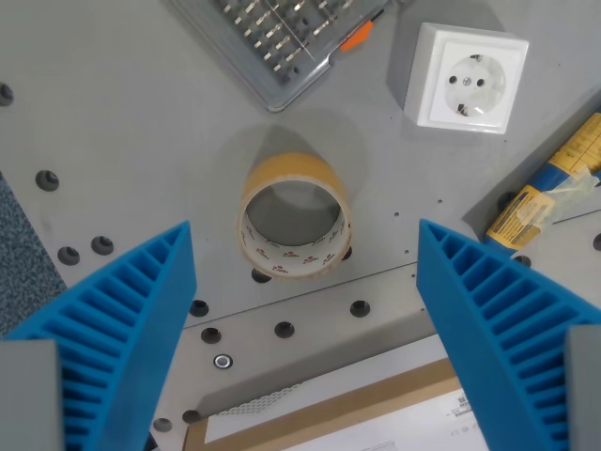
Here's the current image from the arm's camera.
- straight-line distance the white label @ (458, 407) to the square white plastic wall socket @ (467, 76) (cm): 26.6
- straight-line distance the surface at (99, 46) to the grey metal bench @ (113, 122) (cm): 5.4
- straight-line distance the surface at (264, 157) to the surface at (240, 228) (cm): 6.1
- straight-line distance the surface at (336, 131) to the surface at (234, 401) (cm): 28.0
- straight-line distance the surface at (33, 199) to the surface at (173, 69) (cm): 15.6
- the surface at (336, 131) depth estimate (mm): 433
